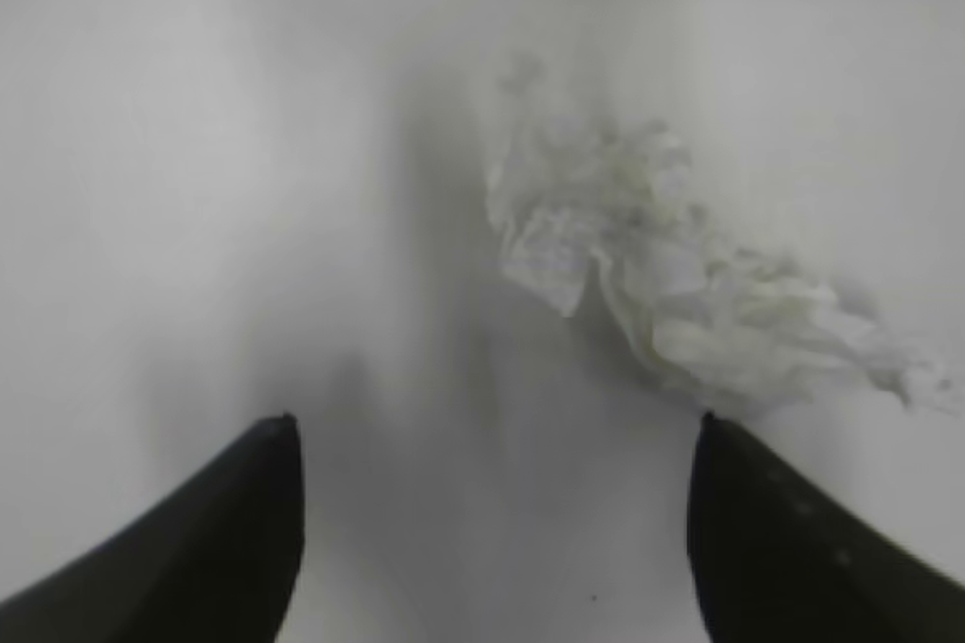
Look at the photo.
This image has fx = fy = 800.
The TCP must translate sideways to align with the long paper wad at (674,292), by 4 cm to the right.
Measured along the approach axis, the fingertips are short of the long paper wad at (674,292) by 5 cm.
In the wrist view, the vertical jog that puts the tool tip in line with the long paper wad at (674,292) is 1 cm up.
